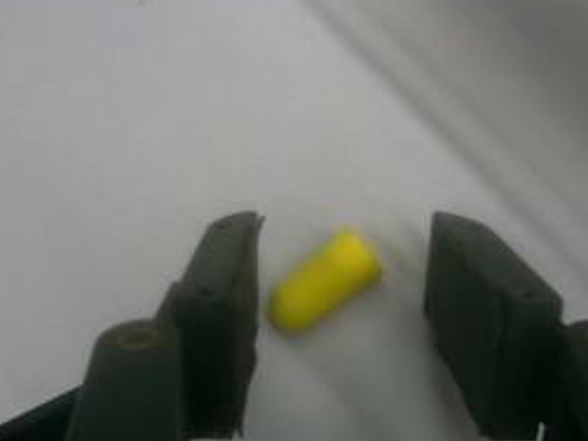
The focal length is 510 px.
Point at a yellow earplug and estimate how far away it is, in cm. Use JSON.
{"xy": [340, 270], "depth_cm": 10.4}
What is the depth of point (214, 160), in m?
0.125
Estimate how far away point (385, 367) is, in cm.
10.9
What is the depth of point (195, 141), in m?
0.127
